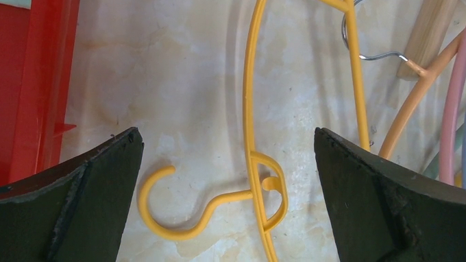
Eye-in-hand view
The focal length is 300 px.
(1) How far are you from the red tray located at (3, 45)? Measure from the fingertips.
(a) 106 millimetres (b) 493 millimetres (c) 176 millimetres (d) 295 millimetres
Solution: c
